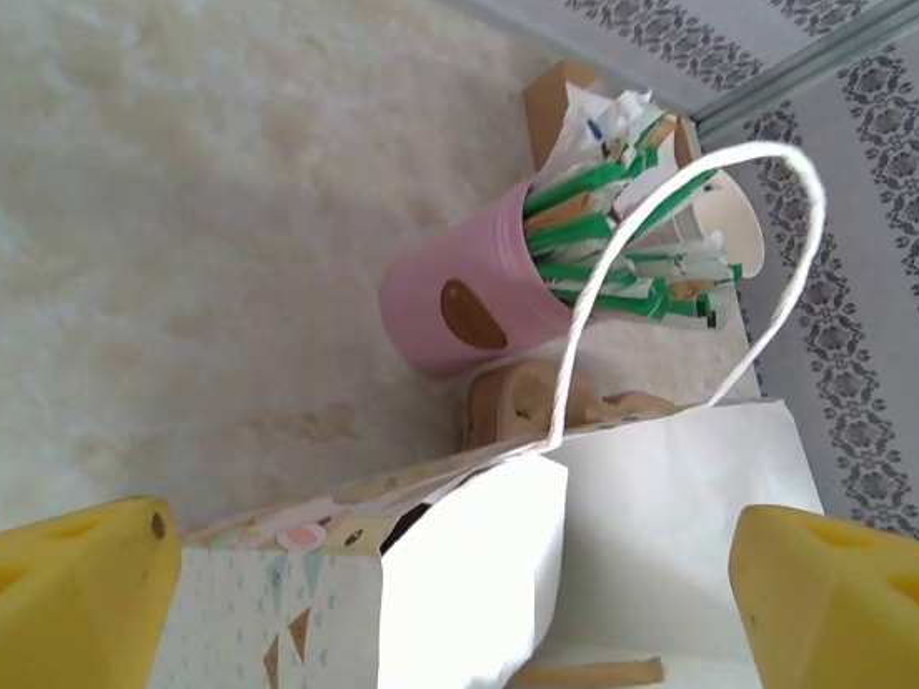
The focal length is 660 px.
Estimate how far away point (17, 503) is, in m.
0.324
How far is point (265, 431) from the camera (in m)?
0.413
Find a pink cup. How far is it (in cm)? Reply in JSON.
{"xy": [466, 302], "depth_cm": 42.4}
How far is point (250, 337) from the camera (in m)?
0.427
